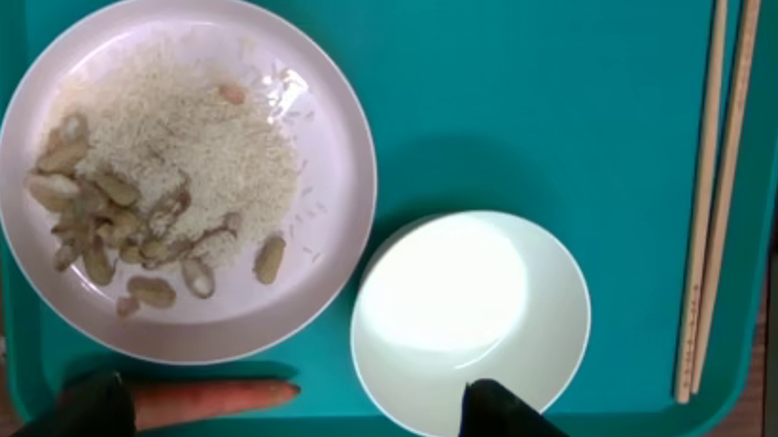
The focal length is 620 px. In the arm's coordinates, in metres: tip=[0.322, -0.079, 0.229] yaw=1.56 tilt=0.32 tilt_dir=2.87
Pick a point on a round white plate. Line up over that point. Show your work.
Round white plate: at (211, 330)
Where the gripper would land: (260, 186)
Error right in the image ~ -0.025 m
Error up in the image ~ -0.077 m
Image right, in the arm's axes = (cos(yaw), sin(yaw)) = (cos(1.56), sin(1.56)) = (0.011, 1.000)
Image up, in the arm's axes = (-sin(yaw), cos(yaw)) = (-1.000, 0.011)
Move = error right * image right + error up * image up = -0.025 * (0.011, 1.000) + (-0.077) * (-1.000, 0.011) = (0.077, -0.026) m
New position = tip + move = (0.322, -0.079) + (0.077, -0.026) = (0.399, -0.105) m
Distance to move = sqrt(0.077**2 + (-0.026)**2) = 0.081 m
Already lined up (within 0.02 m)? 0.081 >= 0.02, so no
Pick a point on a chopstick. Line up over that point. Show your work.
Chopstick: at (707, 157)
Where the gripper would land: (260, 186)
Error right in the image ~ 0.247 m
Error up in the image ~ 0.017 m
Image right, in the arm's axes = (cos(yaw), sin(yaw)) = (cos(1.56), sin(1.56)) = (0.011, 1.000)
Image up, in the arm's axes = (-sin(yaw), cos(yaw)) = (-1.000, 0.011)
Move = error right * image right + error up * image up = 0.247 * (0.011, 1.000) + 0.017 * (-1.000, 0.011) = (-0.014, 0.247) m
New position = tip + move = (0.322, -0.079) + (-0.014, 0.247) = (0.308, 0.168) m
Distance to move = sqrt((-0.014)**2 + 0.247**2) = 0.247 m
Already lined up (within 0.02 m)? 0.247 >= 0.02, so no
